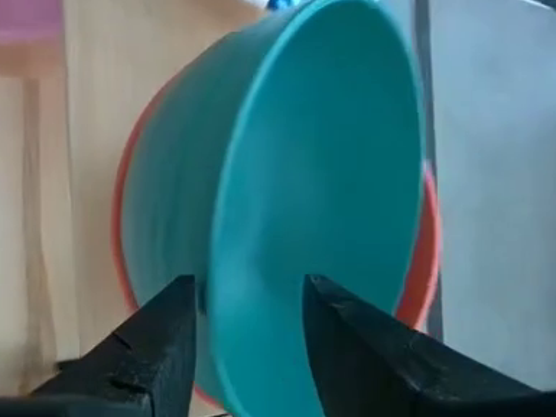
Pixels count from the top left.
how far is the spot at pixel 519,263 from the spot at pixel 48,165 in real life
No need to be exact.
196 cm
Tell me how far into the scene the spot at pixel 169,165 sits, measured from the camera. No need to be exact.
13 cm
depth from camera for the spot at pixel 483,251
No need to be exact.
184 cm
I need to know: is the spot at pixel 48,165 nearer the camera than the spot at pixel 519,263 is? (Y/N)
Y
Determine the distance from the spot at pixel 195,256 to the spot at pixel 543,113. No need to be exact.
232 cm
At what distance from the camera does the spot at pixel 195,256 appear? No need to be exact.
11 cm
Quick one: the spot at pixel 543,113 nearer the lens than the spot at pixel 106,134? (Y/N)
N
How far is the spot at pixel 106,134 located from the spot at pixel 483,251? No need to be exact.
184 cm
